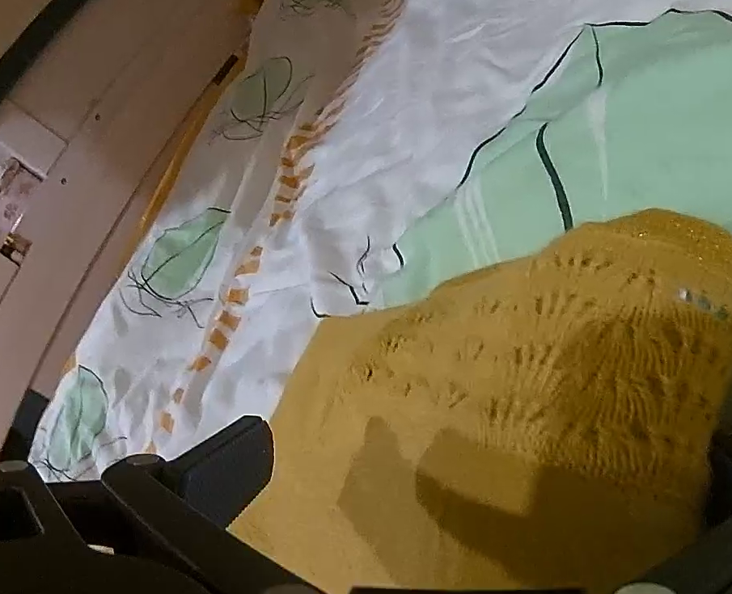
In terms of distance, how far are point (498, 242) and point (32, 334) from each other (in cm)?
93.0

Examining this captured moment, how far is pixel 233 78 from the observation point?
914 millimetres

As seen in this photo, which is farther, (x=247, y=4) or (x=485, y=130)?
(x=247, y=4)

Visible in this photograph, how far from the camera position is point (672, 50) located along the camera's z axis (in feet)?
0.504

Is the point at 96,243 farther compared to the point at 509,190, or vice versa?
the point at 96,243

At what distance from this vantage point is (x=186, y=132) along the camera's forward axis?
1083mm

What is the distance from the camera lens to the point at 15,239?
932 mm

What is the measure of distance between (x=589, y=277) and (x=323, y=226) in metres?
0.327

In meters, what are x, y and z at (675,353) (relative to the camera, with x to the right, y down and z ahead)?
(0.065, 0.012, 0.115)

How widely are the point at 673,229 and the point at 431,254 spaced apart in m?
0.152

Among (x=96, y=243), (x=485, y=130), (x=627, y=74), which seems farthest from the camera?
(x=96, y=243)

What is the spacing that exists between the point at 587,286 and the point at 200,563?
0.361 ft

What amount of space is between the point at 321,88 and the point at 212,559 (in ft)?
2.412

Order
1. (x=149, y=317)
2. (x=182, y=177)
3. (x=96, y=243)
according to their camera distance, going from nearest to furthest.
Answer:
(x=149, y=317)
(x=182, y=177)
(x=96, y=243)

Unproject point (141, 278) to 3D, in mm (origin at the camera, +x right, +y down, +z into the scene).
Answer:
(-297, -23, 758)

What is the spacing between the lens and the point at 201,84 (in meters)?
1.103

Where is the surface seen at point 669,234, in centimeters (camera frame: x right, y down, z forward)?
(7.2, -1.5, 13.1)

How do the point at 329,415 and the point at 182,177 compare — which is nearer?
the point at 329,415

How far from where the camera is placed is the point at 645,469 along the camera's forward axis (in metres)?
0.109

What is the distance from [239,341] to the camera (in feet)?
1.605

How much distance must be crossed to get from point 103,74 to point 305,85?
0.519 meters

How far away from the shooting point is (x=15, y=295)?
0.911m

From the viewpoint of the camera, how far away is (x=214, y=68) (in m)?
1.117
